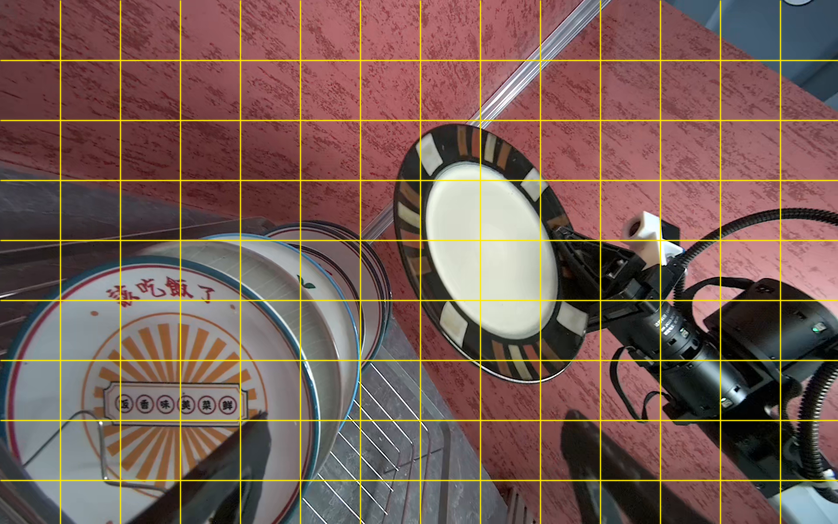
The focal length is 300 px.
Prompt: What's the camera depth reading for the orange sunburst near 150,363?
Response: about 19.9 centimeters

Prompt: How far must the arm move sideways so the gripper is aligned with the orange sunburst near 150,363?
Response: left by 17.8 centimeters

